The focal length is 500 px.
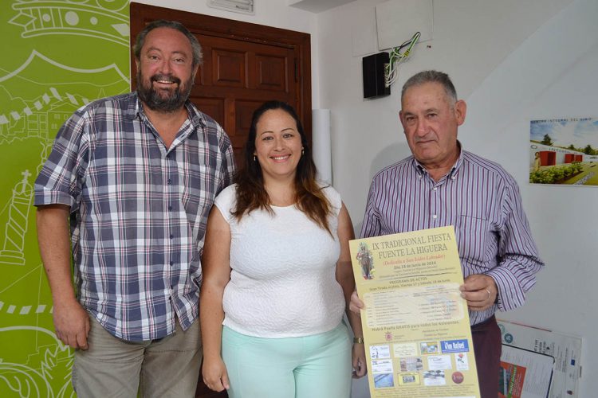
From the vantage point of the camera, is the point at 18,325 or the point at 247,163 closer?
the point at 247,163

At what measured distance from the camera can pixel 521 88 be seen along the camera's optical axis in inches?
92.0

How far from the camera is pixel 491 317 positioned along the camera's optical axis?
5.17 ft

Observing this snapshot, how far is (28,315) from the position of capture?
7.93ft

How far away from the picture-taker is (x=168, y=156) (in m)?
1.72

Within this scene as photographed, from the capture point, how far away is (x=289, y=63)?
339 centimetres

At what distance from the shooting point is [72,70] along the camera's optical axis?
2.51 metres

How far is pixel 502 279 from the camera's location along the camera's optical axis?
1414 millimetres

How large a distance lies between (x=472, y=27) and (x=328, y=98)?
3.72ft

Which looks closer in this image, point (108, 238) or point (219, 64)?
point (108, 238)

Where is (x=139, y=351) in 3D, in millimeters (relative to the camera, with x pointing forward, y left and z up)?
(1704, 544, -520)

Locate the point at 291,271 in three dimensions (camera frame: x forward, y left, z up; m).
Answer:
(1.60, 0.02, -0.23)

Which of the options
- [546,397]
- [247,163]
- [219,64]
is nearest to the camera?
[247,163]

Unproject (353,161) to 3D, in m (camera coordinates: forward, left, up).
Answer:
(3.24, -0.35, 0.24)

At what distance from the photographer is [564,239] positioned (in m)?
2.23

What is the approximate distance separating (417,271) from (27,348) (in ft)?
6.68

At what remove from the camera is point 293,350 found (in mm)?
1585

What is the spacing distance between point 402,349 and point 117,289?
92cm

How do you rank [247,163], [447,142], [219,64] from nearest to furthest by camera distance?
1. [447,142]
2. [247,163]
3. [219,64]

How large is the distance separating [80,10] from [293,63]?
1.40 meters

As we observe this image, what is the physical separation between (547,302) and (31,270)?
2451 millimetres

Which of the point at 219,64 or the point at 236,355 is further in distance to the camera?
the point at 219,64

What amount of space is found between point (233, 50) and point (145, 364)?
203 centimetres
